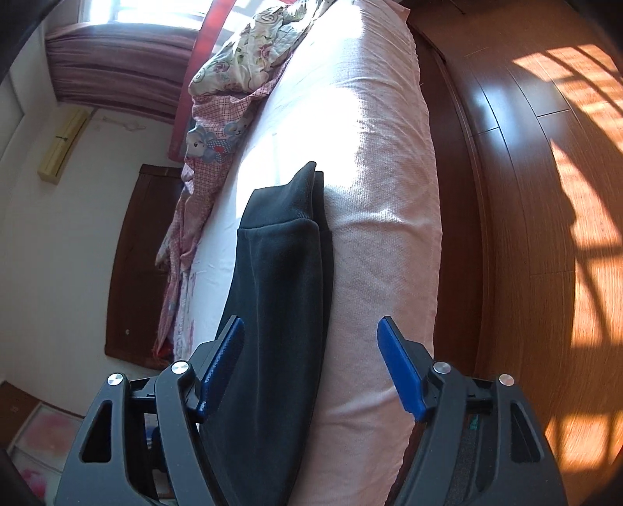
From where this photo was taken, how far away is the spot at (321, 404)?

around 168 mm

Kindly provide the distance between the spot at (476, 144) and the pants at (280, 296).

around 661 mm

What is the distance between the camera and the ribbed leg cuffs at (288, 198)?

around 193 mm

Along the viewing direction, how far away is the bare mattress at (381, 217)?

around 194 mm

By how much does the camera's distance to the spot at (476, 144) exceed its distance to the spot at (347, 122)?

around 270 mm

